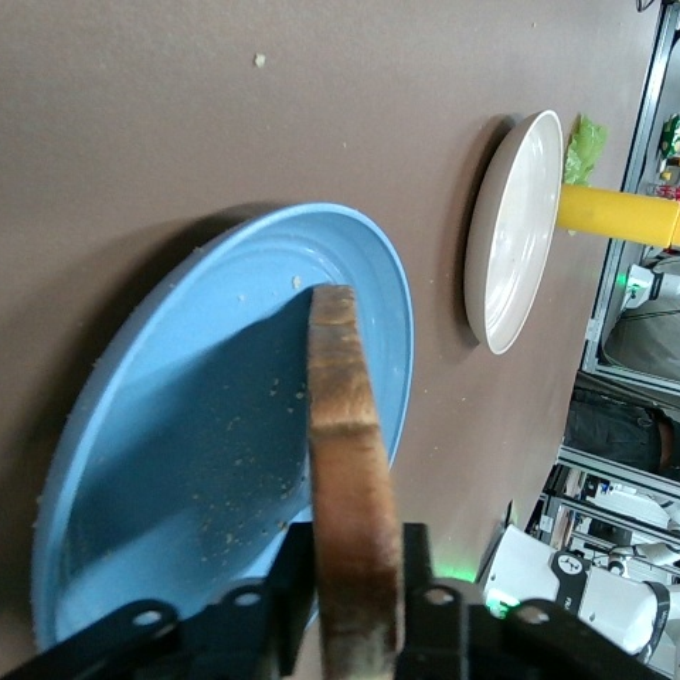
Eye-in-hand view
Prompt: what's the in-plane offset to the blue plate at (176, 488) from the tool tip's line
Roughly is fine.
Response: 7cm to the left, 1cm up.

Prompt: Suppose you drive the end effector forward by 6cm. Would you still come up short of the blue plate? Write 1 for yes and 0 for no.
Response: 0

